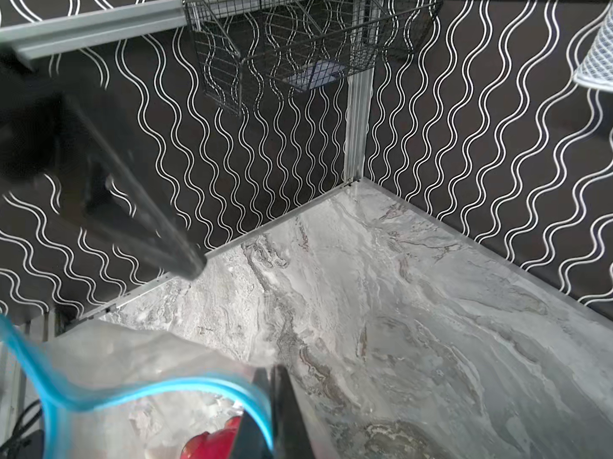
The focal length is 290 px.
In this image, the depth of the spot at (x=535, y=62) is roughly 44.6 cm.
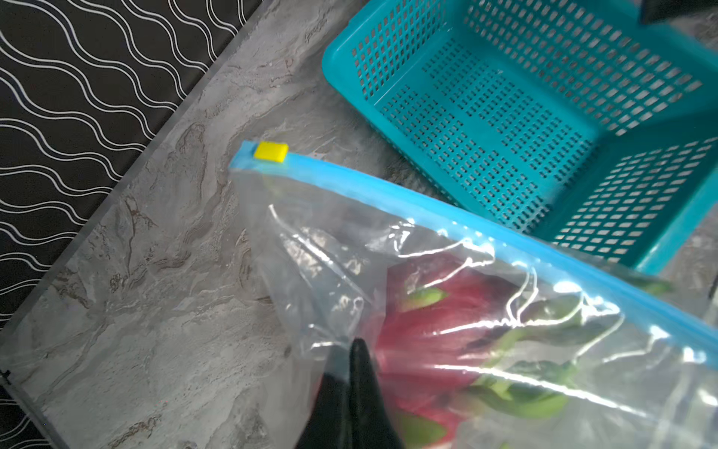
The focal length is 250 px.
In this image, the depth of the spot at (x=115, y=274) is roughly 35.8 cm.
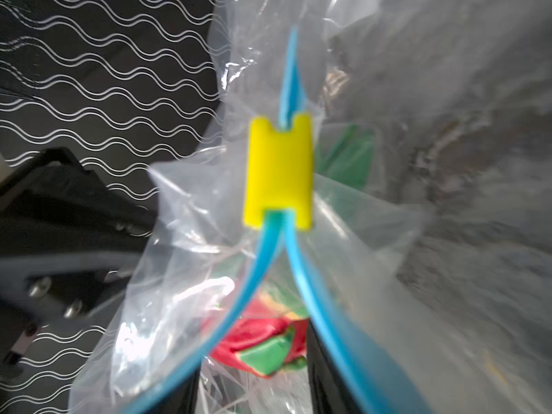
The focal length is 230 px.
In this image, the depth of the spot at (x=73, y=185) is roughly 10.7 cm.
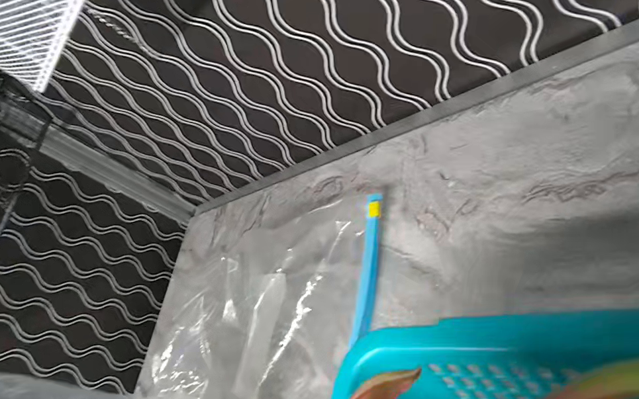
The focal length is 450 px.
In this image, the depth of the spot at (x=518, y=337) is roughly 20.5 cm.
